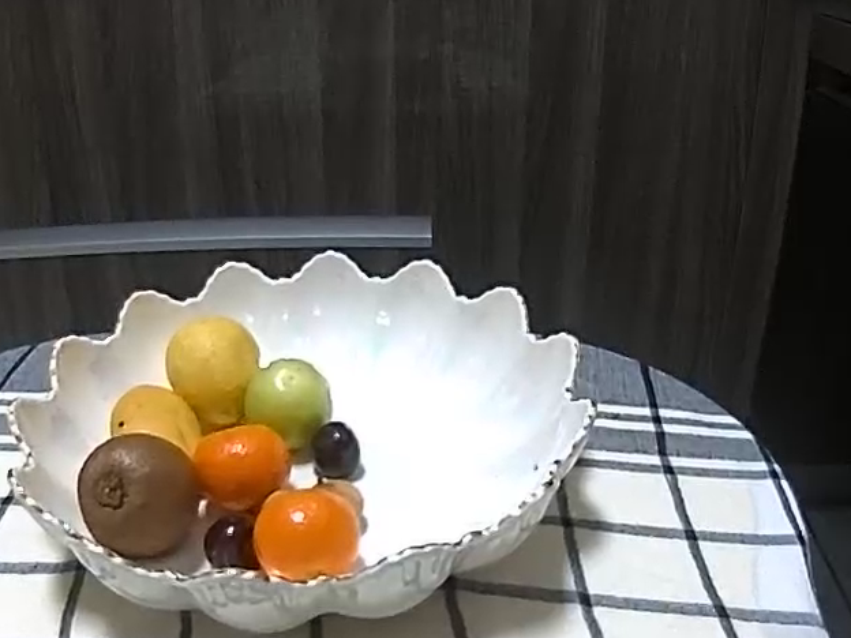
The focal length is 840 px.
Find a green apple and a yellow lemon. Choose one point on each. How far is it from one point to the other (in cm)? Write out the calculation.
Green apple: at (289, 405), depth ~ 43.2 cm
Yellow lemon: at (210, 371), depth ~ 44.6 cm
Offset in the image plane ~ 5.0 cm
Depth offset = 44.6 - 43.2 = 1.4 cm
Straight-line distance = sqrt(offset in the image plane**2 + depth offset**2) = sqrt(5.0**2 + 1.4**2) = 5.2 cm
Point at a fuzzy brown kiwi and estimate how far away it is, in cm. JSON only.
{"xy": [135, 496], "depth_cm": 34.4}
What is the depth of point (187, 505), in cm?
36.6
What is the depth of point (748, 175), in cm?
88.0
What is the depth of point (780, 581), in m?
0.377
